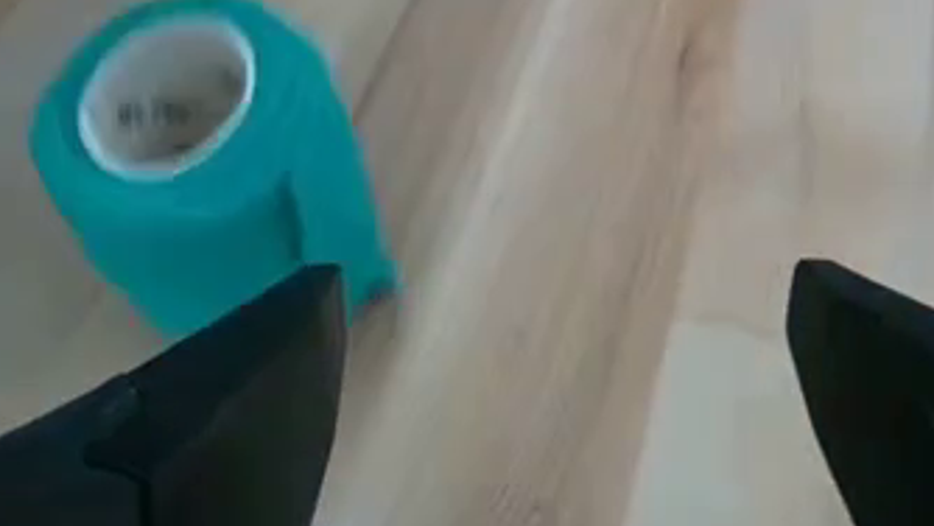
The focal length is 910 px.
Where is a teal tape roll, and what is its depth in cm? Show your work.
Pixel: (197, 155)
Endpoints: (77, 232), (344, 118)
Size in pixels = √((344 − 77)² + (232 − 118)²) = 290 px
Physical size ≈ 4.4 cm
Distance from the camera = focal length × physical size ÷ size in pixels = 910 × 4.4 ÷ 290 = 13.8 cm
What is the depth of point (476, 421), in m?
0.163
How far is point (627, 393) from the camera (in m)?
0.165
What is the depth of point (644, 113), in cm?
20.3
